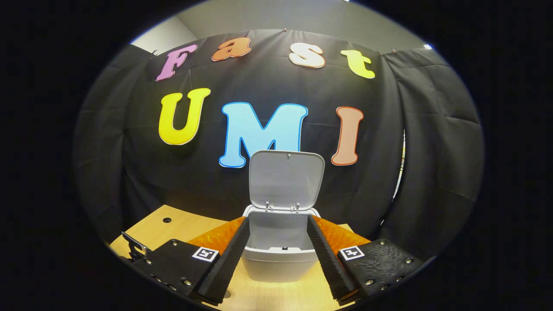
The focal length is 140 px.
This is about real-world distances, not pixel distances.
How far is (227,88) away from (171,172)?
0.524 m

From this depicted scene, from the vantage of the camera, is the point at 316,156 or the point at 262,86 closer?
the point at 316,156

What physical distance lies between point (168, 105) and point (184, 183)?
45.9 cm

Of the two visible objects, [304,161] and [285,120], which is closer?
[304,161]

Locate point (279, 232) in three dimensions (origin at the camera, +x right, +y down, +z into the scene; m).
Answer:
(0.007, 0.281, 0.408)

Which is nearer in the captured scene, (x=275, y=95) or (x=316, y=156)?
(x=316, y=156)

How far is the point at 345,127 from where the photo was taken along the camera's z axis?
1.758 ft

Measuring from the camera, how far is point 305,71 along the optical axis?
50.4 centimetres

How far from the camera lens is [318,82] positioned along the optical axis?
0.512 meters

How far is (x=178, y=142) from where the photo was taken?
19.76 inches

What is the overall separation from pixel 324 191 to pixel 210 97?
700mm

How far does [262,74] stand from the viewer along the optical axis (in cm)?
50.0

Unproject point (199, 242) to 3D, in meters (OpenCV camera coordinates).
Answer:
(-0.062, 0.075, 0.078)

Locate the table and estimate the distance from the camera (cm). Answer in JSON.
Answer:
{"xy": [181, 226], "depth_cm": 46.6}

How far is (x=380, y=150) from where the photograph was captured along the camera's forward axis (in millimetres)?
549

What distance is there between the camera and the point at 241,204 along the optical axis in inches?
22.77

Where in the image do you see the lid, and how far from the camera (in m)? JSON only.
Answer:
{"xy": [286, 179], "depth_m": 0.343}

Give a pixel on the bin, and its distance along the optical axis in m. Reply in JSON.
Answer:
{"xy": [281, 255], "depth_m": 0.215}

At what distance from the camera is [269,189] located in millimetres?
355

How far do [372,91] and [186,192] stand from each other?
1129 millimetres
